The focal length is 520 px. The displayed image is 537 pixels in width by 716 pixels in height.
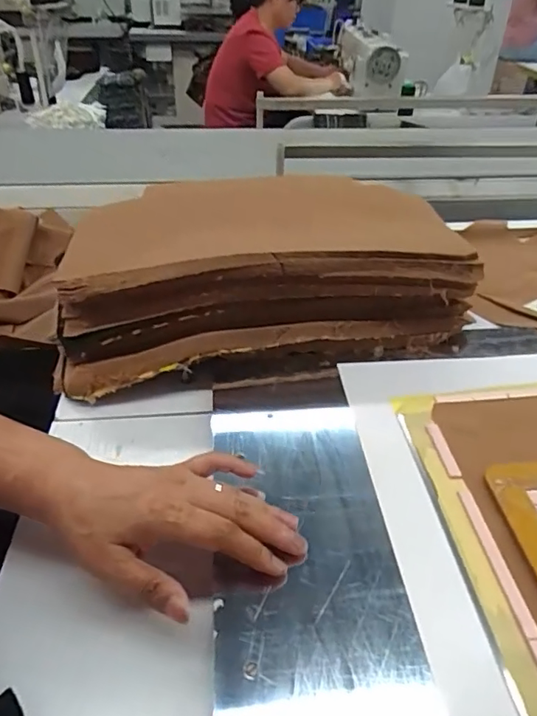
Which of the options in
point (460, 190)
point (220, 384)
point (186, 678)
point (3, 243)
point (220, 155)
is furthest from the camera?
point (220, 155)

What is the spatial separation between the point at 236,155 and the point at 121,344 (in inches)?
35.74

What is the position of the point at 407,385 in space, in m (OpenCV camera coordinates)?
(0.142, 0.028, 0.538)

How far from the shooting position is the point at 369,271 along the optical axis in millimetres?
504

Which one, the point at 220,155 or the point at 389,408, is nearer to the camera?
the point at 389,408

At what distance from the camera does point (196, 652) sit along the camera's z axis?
1.077 feet

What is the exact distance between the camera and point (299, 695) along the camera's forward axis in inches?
11.45

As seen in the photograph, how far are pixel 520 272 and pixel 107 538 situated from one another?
628 millimetres

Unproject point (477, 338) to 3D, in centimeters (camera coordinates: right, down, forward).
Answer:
(23.1, -2.2, 57.9)

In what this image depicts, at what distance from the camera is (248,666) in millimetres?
301

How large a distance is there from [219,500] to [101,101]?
1420 millimetres

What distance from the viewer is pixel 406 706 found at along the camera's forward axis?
0.941 ft

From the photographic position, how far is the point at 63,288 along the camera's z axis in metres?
0.481

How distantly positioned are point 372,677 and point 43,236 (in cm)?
85.2

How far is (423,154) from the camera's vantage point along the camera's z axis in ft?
3.400

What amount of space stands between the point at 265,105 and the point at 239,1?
137.8 cm

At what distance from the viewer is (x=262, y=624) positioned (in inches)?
12.66

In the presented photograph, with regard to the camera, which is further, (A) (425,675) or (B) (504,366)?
(B) (504,366)

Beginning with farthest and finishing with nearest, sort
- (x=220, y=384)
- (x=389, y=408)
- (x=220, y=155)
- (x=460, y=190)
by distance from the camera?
(x=220, y=155) > (x=460, y=190) > (x=220, y=384) > (x=389, y=408)

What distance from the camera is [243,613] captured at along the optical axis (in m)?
0.326

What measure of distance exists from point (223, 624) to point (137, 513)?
0.086m

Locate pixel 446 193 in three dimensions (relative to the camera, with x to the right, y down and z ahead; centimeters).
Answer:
(37.4, -34.5, 110.2)

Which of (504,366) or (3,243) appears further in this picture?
(3,243)
